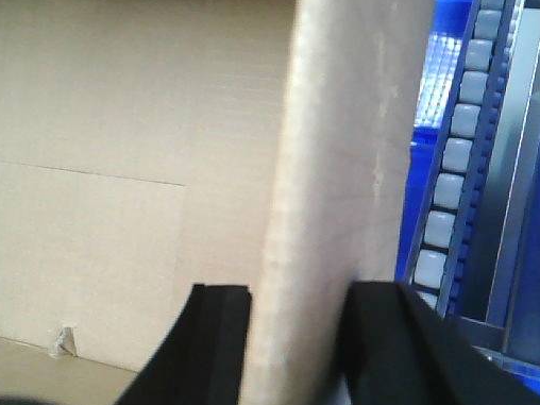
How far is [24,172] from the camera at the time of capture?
1.293 ft

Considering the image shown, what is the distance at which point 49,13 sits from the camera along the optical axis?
385mm

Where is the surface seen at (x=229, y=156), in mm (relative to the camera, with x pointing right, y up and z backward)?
(-27, 30, -340)

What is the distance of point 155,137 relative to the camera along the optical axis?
0.358 m

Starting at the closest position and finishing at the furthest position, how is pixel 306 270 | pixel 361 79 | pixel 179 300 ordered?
pixel 306 270 → pixel 361 79 → pixel 179 300

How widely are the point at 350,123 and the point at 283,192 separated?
0.026m

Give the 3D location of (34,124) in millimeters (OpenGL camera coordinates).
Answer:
(-172, 57, -391)

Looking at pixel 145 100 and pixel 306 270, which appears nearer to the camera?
pixel 306 270

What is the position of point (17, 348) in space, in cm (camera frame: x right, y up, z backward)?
(-17.6, -10.2, -38.5)

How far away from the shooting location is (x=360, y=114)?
0.107 m

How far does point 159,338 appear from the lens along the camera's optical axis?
351 mm

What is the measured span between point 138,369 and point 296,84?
31.9cm

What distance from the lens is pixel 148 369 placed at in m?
0.088

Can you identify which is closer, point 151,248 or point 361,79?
point 361,79

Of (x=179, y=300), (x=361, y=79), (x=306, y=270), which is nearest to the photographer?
(x=306, y=270)

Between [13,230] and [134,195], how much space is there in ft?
0.343

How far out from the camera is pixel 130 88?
365mm

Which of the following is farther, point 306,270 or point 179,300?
point 179,300

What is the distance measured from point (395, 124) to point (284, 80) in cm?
18.3

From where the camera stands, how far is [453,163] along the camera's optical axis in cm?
46.7

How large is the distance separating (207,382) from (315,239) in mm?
27

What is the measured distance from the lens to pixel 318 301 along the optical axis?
0.091 m
